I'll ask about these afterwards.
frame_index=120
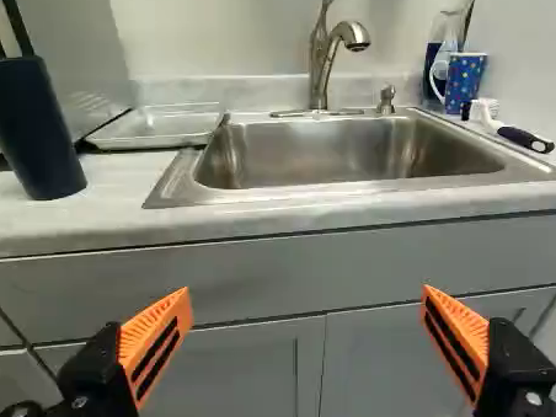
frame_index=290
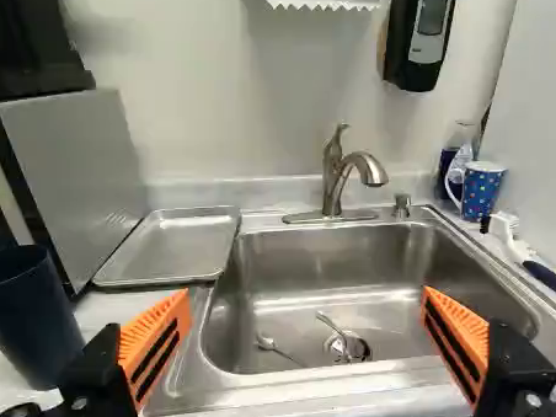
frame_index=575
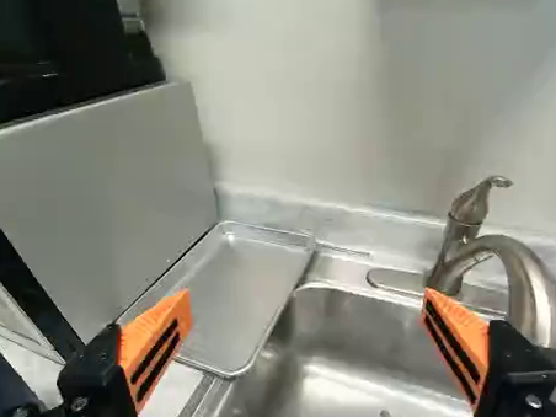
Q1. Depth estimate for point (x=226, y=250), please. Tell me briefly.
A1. About 650 mm.

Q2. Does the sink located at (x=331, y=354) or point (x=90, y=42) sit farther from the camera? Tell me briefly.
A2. Probably the sink located at (x=331, y=354).

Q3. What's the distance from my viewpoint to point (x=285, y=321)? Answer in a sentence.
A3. I'd say 505 mm.

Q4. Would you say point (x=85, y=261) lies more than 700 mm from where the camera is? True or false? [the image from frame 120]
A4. false

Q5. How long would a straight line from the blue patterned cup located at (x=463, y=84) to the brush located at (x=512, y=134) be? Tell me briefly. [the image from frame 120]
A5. Somewhere around 247 mm.

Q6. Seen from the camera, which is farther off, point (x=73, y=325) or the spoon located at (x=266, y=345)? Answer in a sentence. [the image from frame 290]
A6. The spoon located at (x=266, y=345) sits farther back.

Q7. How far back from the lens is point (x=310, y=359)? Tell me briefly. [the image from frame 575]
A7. Approximately 588 mm.

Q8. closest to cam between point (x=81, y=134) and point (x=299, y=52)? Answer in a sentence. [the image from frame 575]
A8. Point (x=81, y=134) is nearer.

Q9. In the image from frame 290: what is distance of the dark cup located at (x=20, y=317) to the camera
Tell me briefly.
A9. Close to 332 mm.

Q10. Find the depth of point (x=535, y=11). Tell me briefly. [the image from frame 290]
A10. 586 mm or so.

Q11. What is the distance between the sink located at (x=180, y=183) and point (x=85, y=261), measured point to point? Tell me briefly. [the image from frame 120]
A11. Straight line: 159 mm.

